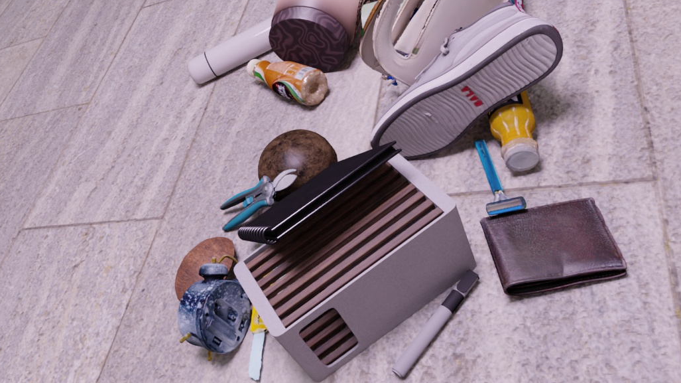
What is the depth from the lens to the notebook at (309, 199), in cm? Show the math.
Edge pixels: (248, 241), (394, 142)
Physical size across the line of sight ≈ 21.0 cm
Size in pixels = √((394 - 248)² + (241 - 142)²) = 176 px
Focal length ≈ 610 px
Distance = focal length · physical size / size in pixels = 610 · 21.0 / 176 = 72.8 cm
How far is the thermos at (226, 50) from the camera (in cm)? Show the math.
Edge pixels: (189, 74), (269, 33)
Physical size across the line of sight ≈ 16.7 cm
Size in pixels = √((269 - 189)² + (74 - 33)²) = 90 px
Distance = focal length · physical size / size in pixels = 610 · 16.7 / 90 = 113.2 cm
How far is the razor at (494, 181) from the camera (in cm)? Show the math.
Edge pixels: (483, 139), (496, 215)
Physical size across the line of sight ≈ 9.3 cm
Size in pixels = √((496 - 483)² + (215 - 139)²) = 77 px
Distance = focal length · physical size / size in pixels = 610 · 9.3 / 77 = 73.7 cm
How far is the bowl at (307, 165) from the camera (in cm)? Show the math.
Edge pixels: (260, 177), (321, 135)
Physical size across the line of sight ≈ 10.8 cm
Size in pixels = √((321 - 260)² + (177 - 135)²) = 74 px
Distance = focal length · physical size / size in pixels = 610 · 10.8 / 74 = 89.0 cm
